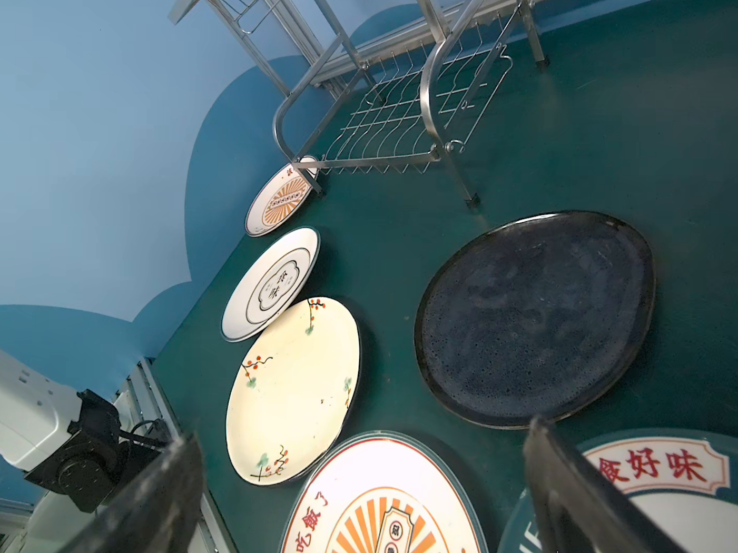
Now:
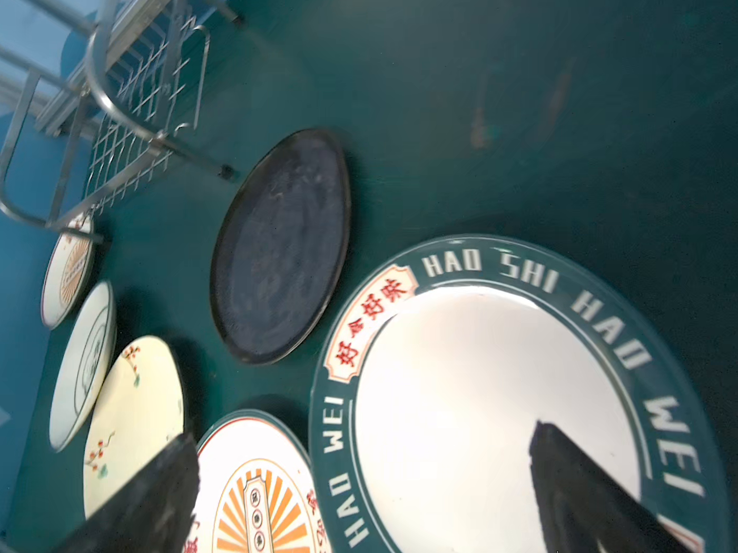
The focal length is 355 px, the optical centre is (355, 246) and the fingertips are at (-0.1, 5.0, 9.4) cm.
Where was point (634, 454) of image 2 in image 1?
out of view
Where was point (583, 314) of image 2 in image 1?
out of view
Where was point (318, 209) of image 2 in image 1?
[592, 307]
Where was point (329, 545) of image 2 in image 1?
out of view
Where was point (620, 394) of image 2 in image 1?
out of view
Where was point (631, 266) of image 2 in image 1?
out of view
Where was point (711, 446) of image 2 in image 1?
out of view
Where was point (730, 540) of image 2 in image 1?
out of view
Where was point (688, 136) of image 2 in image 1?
out of view
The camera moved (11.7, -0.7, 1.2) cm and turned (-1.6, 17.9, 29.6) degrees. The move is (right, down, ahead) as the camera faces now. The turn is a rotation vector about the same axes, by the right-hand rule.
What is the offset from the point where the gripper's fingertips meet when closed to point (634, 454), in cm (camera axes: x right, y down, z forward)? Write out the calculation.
Match in image 1: out of view, so can't triangulate
Depth by eye ≈ 15.1 cm
Right of the camera ≈ 11.9 cm
Down from the camera ≈ 8.3 cm
Offset = (right, down, depth) − fingertips = (11.9, 8.3, 15.1) − (-0.1, 5.0, 9.4) = (12.0, 3.3, 5.7) cm
Between the fingers? no
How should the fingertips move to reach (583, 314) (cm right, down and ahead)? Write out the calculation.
Match in image 1: out of view, so can't triangulate
Depth by eye ≈ 16.9 cm
Right of the camera = (x − centre x) × depth ÷ focal length = (583 − 355) × 16.9 ÷ 355 = 10.9 cm
Down from the camera = (y − centre y) × depth ÷ focal length = (314 − 246) × 16.9 ÷ 355 = 3.2 cm
Offset = (right, down, depth) − fingertips = (10.9, 3.2, 16.9) − (-0.1, 5.0, 9.4) = (11.0, -1.8, 7.5) cm
Between the fingers? no
